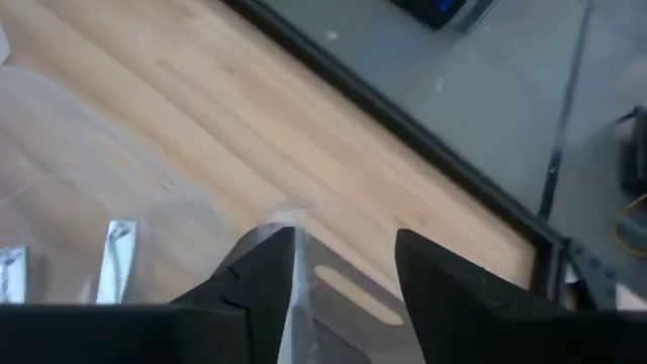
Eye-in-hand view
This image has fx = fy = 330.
- How far does the camera sit from point x=550, y=57? No need to be exact. Tell me briefly.
- Seen from the camera, point x=550, y=57 lies at a depth of 2.7 m.
- What is the distance between the camera and point x=197, y=28? No need to be exact. Tell me briefly.
- In camera coordinates, point x=197, y=28 has a depth of 0.3 m.
- Distance of point x=627, y=155 from the lens? No need to be exact. Tell me briefly.
- In this image, the depth of point x=627, y=155 is roughly 2.4 m.
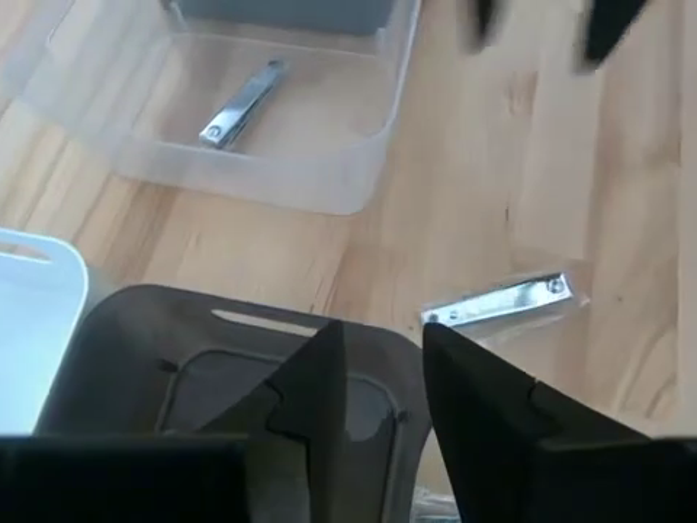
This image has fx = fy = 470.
- How far does the camera sit from point x=265, y=234? No need to be exact. Tell me briefly.
- Seen from the camera, point x=265, y=234 lies at a depth of 0.3 m.
- What is the distance between the camera and point x=73, y=47? No need to be exact. Tell me briefly.
- In camera coordinates, point x=73, y=47 has a depth of 0.3 m.
- Distance of point x=276, y=254 from the lens? No need to be exact. Tell me briefly.
- In this image, the depth of point x=276, y=254 is roughly 0.3 m.
